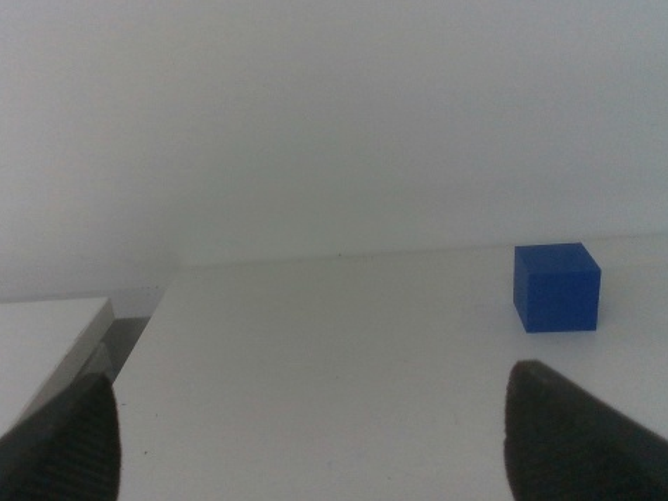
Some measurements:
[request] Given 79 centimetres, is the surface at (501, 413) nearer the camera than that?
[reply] yep
